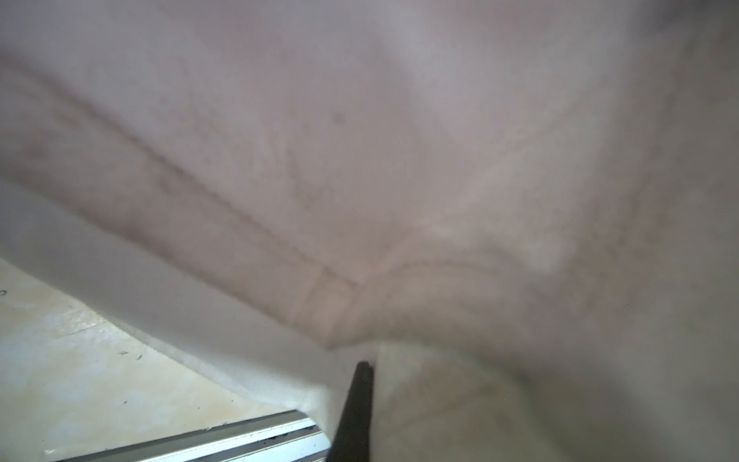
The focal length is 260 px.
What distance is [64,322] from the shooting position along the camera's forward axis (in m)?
0.14

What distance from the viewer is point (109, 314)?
15.1cm

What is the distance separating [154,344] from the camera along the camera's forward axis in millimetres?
159

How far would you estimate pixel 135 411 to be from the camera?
0.562 ft

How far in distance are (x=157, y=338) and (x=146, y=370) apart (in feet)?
0.11

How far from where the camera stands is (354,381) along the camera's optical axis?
8.3 centimetres

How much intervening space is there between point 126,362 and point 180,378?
0.112ft

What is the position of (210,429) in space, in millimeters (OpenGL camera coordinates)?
(-123, -144, -203)

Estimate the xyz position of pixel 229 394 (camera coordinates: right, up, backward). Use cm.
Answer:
(-11.1, -12.0, -20.6)

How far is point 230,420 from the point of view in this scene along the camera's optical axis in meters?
0.21

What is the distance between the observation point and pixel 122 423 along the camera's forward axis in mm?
168

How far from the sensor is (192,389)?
19.0 cm

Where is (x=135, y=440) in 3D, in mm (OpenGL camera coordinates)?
(-155, -130, -174)

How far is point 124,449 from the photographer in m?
0.17
